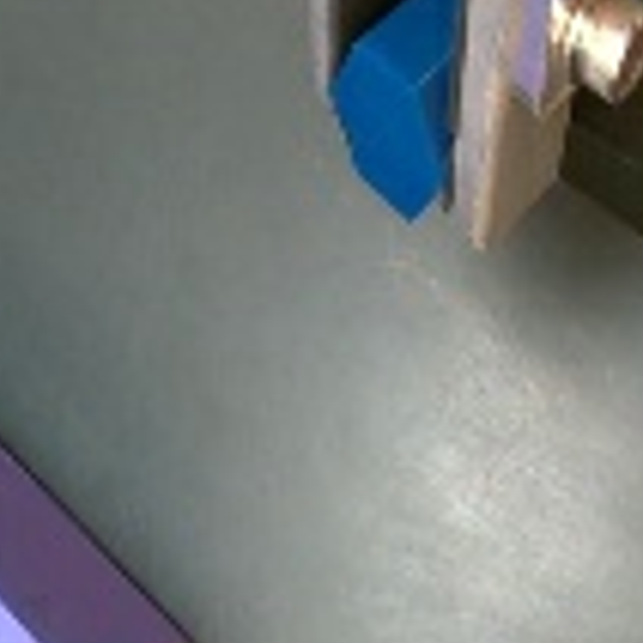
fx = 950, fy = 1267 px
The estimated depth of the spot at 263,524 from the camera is 233 mm.
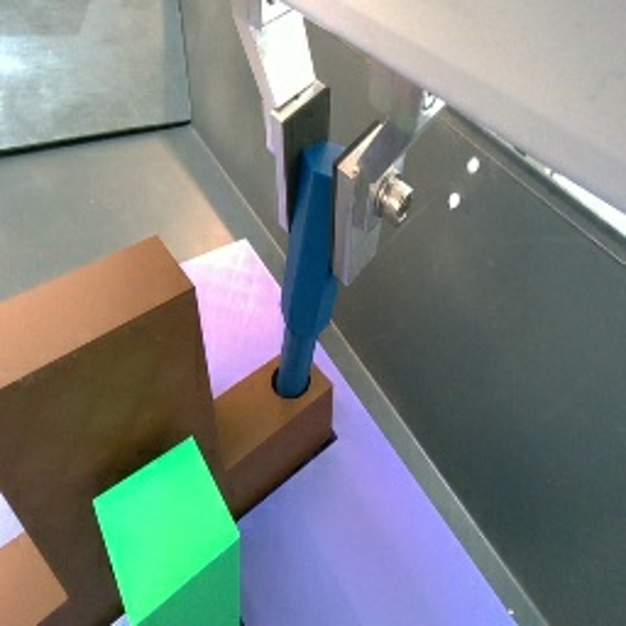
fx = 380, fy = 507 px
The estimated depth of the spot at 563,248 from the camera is 204 mm.
